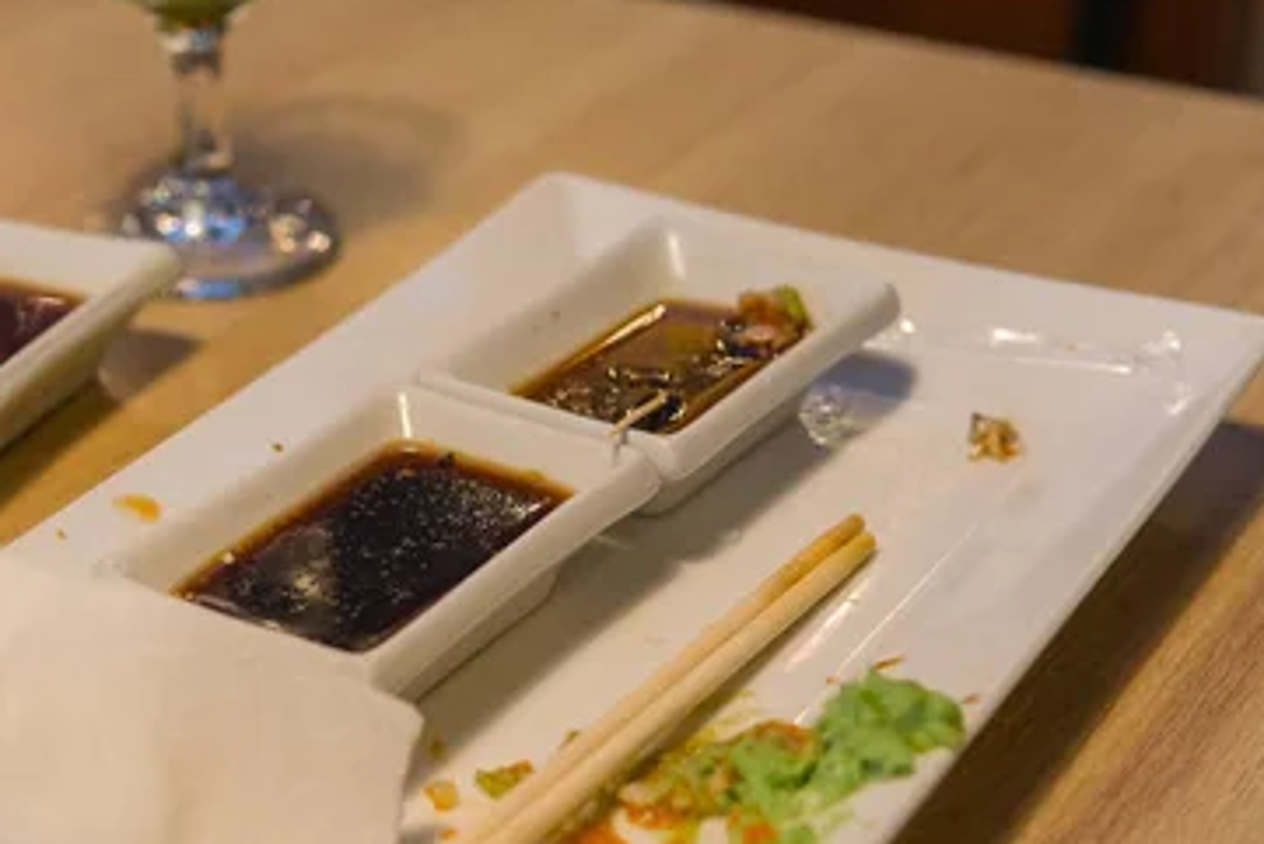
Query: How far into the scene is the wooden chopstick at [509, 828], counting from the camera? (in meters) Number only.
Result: 0.636
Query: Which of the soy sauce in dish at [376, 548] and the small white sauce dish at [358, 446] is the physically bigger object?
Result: small white sauce dish
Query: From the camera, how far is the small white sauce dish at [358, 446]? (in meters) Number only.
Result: 0.760
